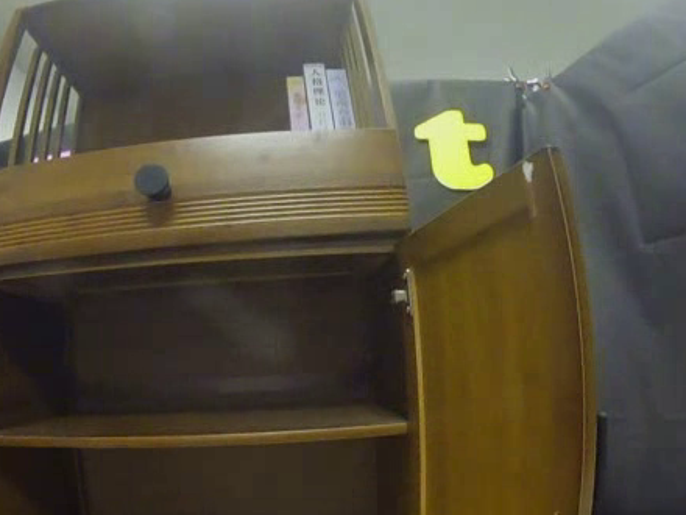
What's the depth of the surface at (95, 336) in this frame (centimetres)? 80.2
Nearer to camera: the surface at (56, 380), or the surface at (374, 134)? surface at (374, 134)
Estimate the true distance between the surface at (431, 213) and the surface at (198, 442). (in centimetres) 102.1
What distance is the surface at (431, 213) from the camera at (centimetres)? 134.6
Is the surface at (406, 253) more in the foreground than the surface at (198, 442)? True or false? false
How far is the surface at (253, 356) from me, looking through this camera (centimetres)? 84.4
